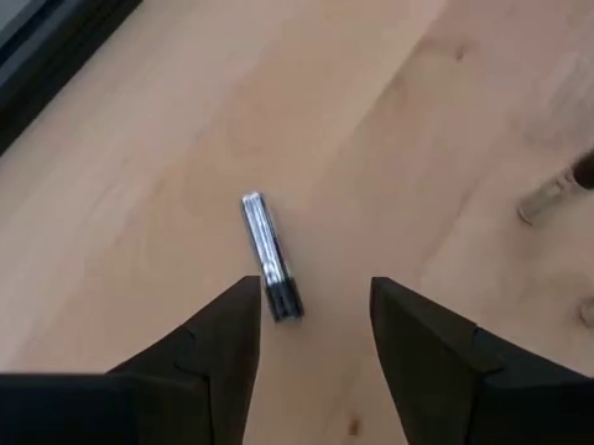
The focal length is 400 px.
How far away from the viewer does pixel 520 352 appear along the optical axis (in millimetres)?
67

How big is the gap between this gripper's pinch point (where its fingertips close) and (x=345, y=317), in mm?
24

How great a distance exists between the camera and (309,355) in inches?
4.98

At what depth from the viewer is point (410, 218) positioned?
0.450 feet

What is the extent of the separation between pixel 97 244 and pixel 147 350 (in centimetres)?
9.2

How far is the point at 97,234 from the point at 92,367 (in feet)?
0.15

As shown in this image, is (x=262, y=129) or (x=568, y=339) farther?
(x=262, y=129)

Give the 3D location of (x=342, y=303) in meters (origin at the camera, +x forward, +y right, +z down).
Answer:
(0.131, 0.015, 0.026)

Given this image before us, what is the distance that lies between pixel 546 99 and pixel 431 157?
0.05m

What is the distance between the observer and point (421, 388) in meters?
0.08

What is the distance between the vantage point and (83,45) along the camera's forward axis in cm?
16.2

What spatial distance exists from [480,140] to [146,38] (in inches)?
5.49

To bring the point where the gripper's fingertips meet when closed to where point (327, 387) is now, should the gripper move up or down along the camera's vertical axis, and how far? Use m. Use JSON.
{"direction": "down", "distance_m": 0.031}

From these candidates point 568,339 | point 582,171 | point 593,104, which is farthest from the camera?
point 593,104

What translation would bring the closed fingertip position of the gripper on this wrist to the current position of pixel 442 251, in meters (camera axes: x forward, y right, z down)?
(0.024, 0.041, -0.011)

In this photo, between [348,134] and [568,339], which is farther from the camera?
[348,134]

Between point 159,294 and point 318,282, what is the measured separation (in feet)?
0.18

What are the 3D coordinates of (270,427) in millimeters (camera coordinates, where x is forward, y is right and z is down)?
(121, -8, 63)

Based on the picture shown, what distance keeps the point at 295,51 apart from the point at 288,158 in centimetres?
4.7

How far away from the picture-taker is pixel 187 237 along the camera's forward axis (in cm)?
14.1

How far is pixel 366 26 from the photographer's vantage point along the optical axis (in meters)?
0.16

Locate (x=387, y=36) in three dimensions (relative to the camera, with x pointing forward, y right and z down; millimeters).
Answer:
(159, 36, -73)

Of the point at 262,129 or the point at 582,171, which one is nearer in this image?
the point at 582,171

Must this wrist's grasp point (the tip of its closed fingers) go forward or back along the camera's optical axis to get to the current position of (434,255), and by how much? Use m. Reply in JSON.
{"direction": "forward", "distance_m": 0.024}

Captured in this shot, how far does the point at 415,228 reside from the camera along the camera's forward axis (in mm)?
136

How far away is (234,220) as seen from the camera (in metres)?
0.14

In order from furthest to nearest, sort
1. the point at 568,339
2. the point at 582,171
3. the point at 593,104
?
the point at 593,104 → the point at 568,339 → the point at 582,171
